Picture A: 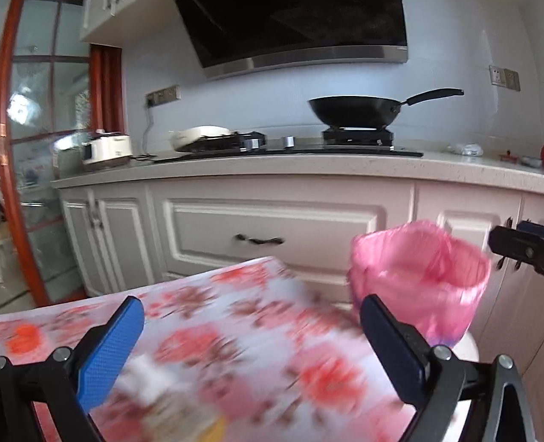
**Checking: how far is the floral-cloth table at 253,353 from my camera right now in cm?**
28.6 cm.

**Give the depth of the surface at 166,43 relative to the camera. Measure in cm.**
117.7 cm.

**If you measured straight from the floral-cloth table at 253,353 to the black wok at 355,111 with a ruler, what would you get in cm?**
65.6 cm.

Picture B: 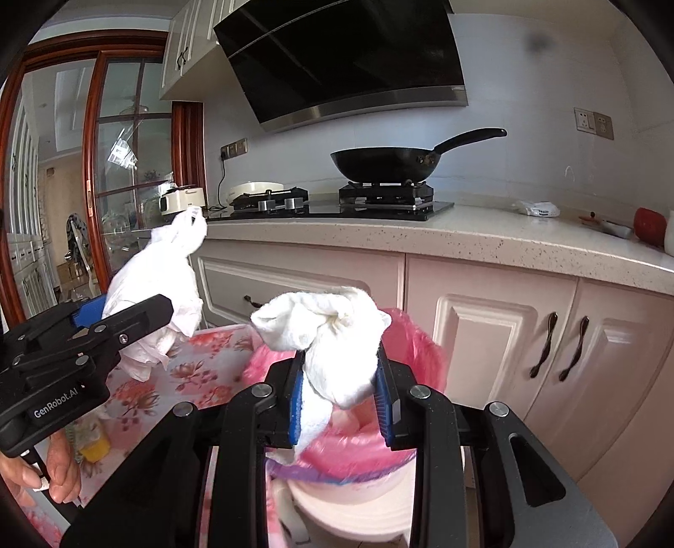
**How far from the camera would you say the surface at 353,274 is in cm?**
47.2 cm.

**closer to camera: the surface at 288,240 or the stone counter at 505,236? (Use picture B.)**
The stone counter at 505,236.

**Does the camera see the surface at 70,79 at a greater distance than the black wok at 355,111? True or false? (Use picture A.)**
True.

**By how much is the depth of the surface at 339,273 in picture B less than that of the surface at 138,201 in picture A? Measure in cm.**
30.8 cm.

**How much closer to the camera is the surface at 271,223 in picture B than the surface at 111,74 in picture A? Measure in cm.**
80.2 cm.

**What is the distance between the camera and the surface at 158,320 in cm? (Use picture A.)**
34.3 cm.

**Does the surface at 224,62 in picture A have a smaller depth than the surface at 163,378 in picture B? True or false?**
False.

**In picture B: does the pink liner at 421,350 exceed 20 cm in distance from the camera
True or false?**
True.

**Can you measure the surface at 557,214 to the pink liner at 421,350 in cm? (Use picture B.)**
68.5 cm.

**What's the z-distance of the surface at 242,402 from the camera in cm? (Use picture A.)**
21.6 cm.

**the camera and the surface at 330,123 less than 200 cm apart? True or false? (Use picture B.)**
True.

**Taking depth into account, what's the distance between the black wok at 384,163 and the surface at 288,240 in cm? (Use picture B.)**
29.5 cm.

